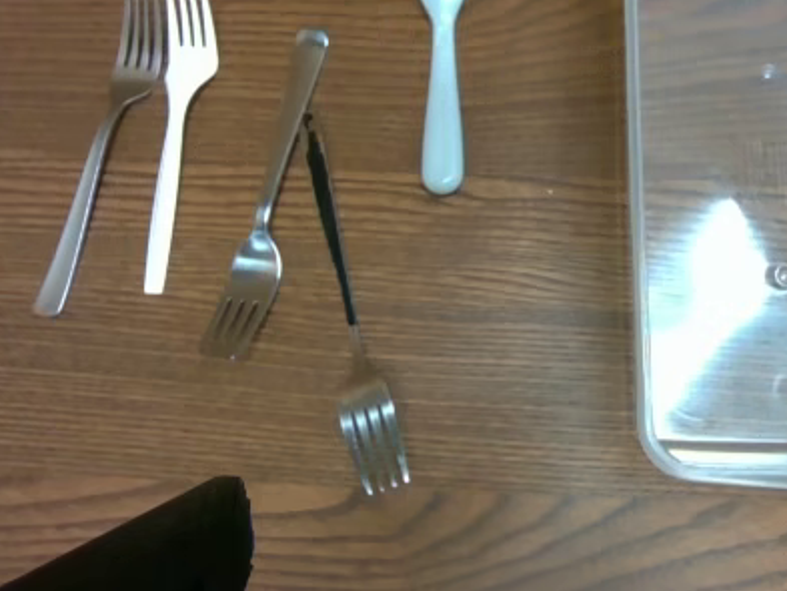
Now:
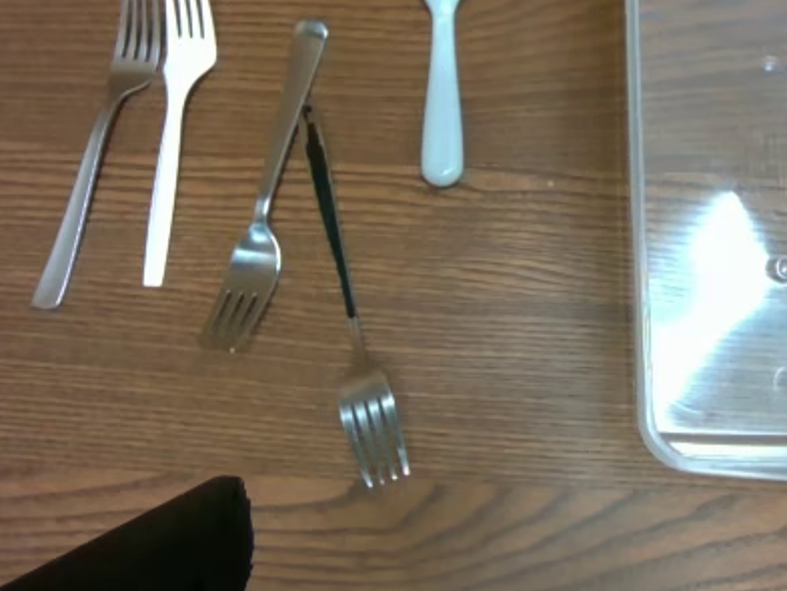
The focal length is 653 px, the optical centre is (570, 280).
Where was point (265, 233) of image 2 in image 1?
[266, 241]
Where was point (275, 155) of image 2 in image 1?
[276, 163]
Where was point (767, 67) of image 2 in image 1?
[766, 75]
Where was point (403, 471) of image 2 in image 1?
[403, 479]
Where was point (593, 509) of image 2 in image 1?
[593, 517]
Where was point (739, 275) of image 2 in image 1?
[738, 282]
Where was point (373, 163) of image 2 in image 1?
[374, 171]
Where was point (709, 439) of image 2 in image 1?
[709, 447]
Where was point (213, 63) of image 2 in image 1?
[214, 71]
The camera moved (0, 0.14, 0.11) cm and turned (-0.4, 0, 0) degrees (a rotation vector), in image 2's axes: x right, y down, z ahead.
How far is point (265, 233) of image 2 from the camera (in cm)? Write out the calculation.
In image 1: (266, 241)
Lens distortion: small
Corrected for the turn = (266, 241) rotated by (0.4, 0, 0) degrees = (266, 236)
Parallax in y = 236 - 233 = 3 px, too small to triangulate
Depth ≈ 33.1 cm
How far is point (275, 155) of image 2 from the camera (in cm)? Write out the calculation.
In image 1: (276, 163)
Lens distortion: small
Corrected for the turn = (276, 163) rotated by (0.4, 0, 0) degrees = (276, 158)
Parallax in y = 158 - 155 = 3 px, too small to triangulate
Depth ≈ 34.1 cm
